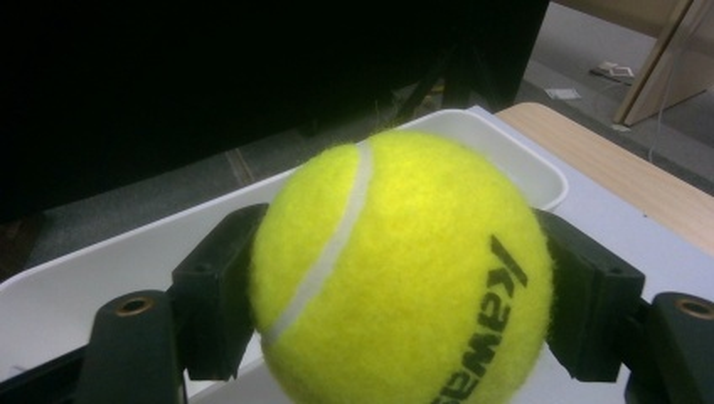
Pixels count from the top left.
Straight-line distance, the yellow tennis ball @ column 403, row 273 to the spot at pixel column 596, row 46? 97.1 inches
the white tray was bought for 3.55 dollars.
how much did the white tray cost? 3.55 dollars
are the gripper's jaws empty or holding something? they're holding a tennis ball.
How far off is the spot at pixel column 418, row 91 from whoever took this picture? 54.3 inches
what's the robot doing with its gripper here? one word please grasping
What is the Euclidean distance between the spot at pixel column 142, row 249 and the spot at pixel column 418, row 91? 51.8 inches
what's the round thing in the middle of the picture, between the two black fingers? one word ball
